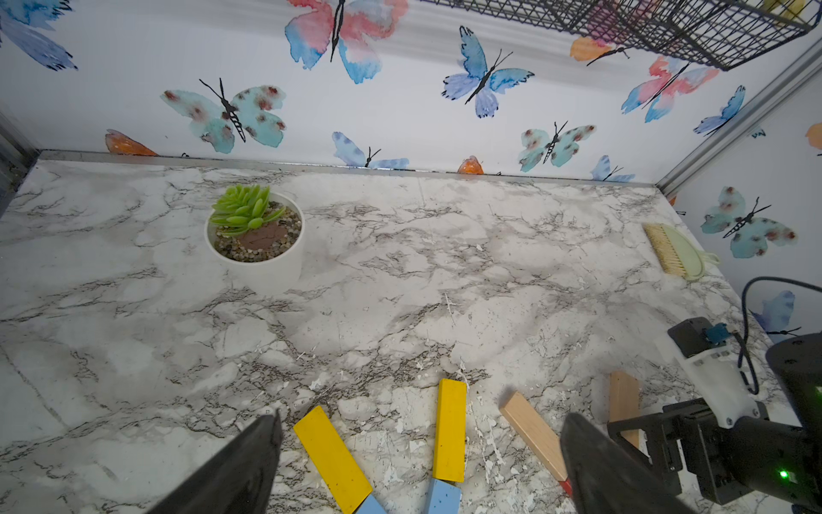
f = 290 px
Robot, how far are your fingertips from the succulent pot at (255, 243)?
(a) 72 inches
(b) 20 inches
(c) 10 inches
(d) 37 inches
Answer: c
Would you say the yellow bars at (450, 429) is left or right of the gripper?
(a) left
(b) right
Answer: b
In the gripper frame, how far must I translate up or down so I'm aligned with the yellow bars at (450, 429)?
(a) up: 8 inches
(b) down: 8 inches
Answer: b
Going 4 inches along the direction the fingers point: short of the yellow bars at (450, 429) still?
(a) Yes
(b) No
Answer: a
